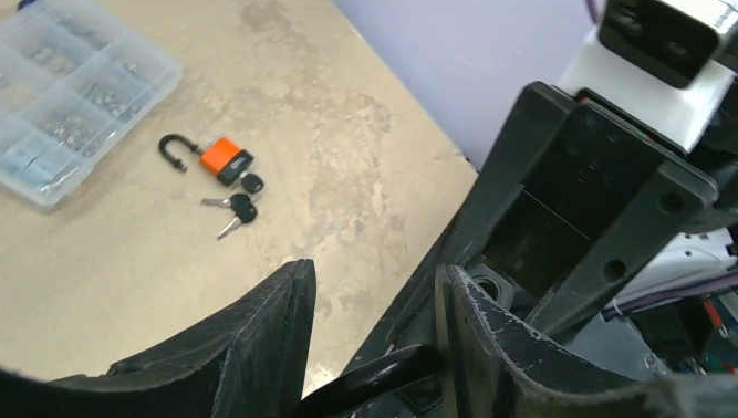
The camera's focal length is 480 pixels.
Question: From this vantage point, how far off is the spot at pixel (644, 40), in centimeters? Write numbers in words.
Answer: sixteen centimetres

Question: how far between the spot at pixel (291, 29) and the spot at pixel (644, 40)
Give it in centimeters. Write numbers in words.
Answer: sixty-one centimetres

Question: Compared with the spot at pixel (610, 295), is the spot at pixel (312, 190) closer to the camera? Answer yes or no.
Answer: no

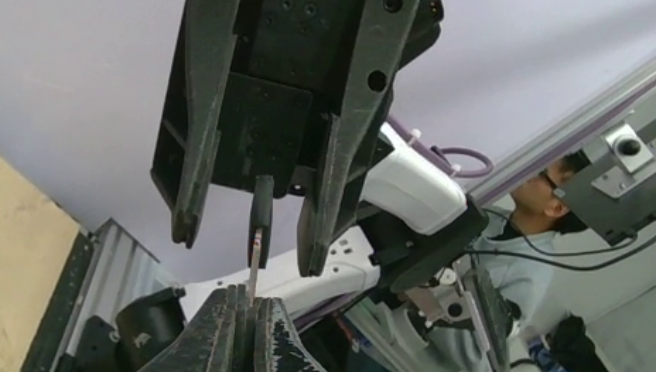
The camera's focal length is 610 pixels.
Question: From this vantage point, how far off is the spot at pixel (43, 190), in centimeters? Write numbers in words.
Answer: eighty-one centimetres

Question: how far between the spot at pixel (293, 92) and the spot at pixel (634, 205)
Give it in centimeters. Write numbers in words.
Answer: sixty-six centimetres

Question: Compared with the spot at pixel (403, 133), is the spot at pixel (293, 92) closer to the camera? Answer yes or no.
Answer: yes

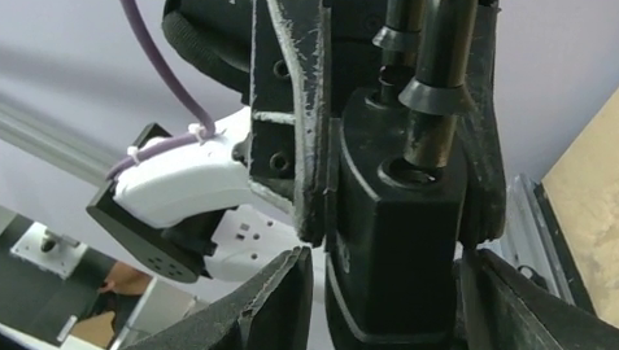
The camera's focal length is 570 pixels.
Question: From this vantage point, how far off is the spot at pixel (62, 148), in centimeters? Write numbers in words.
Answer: eighty-two centimetres

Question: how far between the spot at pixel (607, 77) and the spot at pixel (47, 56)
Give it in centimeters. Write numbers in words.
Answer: seventy-two centimetres

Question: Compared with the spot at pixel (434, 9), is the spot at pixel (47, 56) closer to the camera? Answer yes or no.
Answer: no

